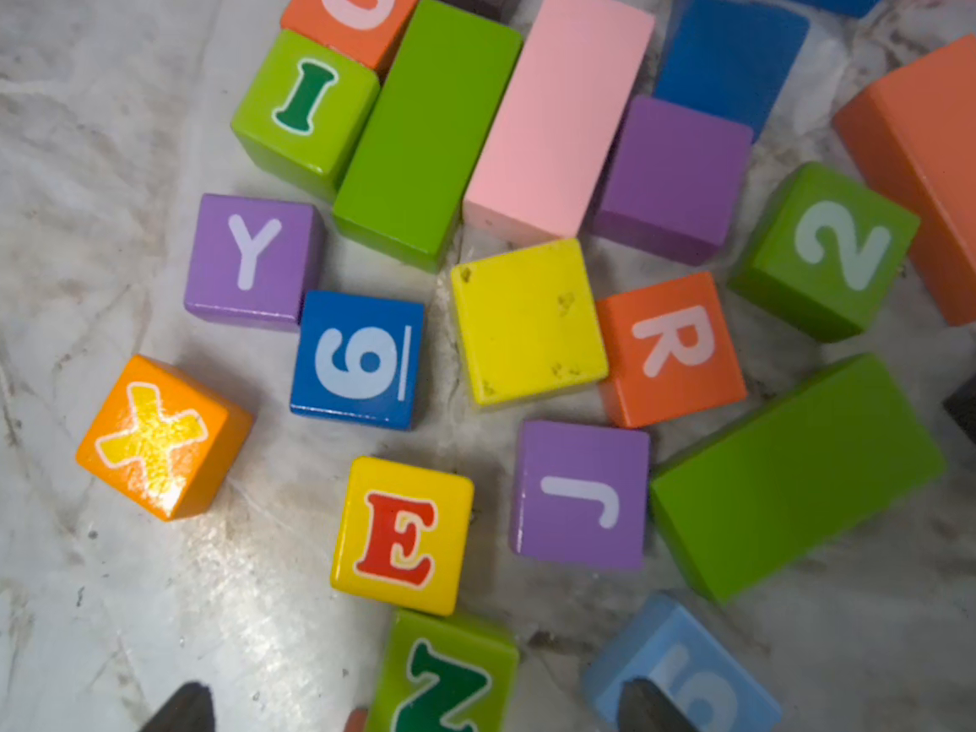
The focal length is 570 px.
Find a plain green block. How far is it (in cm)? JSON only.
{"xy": [409, 175], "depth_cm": 14.1}
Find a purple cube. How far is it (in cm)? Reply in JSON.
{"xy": [257, 241], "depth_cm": 14.2}
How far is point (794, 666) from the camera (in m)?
0.137
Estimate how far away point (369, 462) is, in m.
0.130
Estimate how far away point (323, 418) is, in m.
0.139
